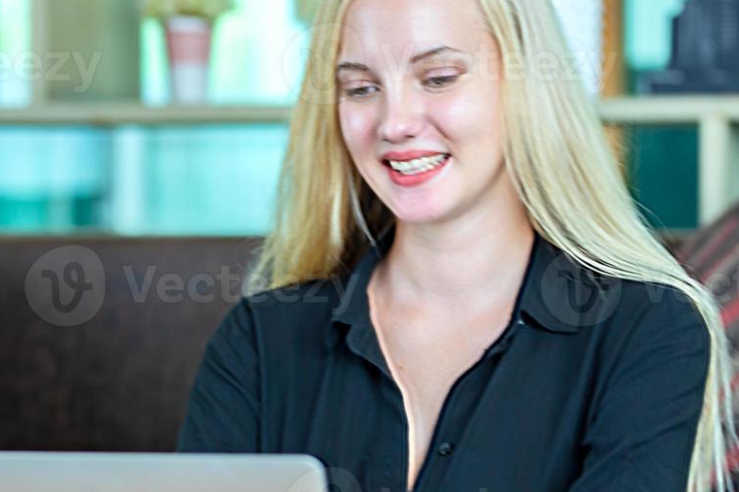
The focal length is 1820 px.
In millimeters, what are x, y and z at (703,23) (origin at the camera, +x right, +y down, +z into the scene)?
(530, -353, 2901)

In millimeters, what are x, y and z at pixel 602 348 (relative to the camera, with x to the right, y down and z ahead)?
(195, 86, 1518)

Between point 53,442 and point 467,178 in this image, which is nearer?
point 467,178

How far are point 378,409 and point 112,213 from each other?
78.1 inches

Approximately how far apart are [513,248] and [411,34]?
21cm

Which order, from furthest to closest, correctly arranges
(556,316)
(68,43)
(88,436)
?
(68,43) → (88,436) → (556,316)

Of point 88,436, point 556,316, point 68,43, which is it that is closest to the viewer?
point 556,316

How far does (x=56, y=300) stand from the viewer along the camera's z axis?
274cm

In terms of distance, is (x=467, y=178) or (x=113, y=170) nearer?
(x=467, y=178)

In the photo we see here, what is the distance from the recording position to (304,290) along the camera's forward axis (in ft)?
5.65

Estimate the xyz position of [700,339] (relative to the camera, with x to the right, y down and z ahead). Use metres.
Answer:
(0.28, 0.08, 1.51)

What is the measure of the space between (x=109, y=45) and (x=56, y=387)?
2.71 feet

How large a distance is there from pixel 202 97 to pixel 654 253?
1664 mm

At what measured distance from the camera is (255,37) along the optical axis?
135 inches

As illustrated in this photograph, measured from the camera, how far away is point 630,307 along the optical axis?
153cm

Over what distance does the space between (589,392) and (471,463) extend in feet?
0.38

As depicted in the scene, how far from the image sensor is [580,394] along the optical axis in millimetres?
1515

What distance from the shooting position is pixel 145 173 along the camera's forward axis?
352 cm

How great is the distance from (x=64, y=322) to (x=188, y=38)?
0.64 metres

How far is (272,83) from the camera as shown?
3.41 metres

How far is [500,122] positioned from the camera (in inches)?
63.1

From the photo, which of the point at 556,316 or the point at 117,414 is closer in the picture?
the point at 556,316

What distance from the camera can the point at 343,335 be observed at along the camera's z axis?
5.44 feet
